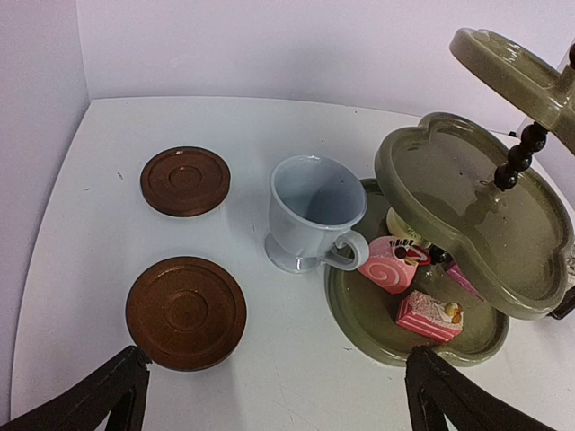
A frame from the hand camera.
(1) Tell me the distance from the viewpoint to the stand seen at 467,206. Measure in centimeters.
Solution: 22.7
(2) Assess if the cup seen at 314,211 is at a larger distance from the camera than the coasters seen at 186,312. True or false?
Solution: True
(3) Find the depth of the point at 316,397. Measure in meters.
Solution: 0.230
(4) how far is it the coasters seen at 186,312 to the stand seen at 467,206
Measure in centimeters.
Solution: 26.4
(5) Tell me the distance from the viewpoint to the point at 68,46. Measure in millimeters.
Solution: 331
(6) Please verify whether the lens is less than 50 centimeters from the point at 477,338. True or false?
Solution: True
